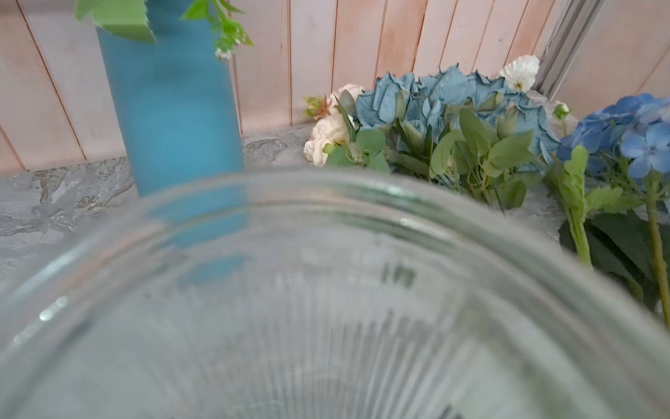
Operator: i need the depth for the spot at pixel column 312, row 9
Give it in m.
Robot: 0.471 meters
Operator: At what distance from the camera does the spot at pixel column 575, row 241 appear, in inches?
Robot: 15.1 inches
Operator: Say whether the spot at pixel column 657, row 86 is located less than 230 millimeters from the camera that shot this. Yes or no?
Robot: No
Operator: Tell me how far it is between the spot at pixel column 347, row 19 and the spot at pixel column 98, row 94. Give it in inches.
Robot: 13.0 inches
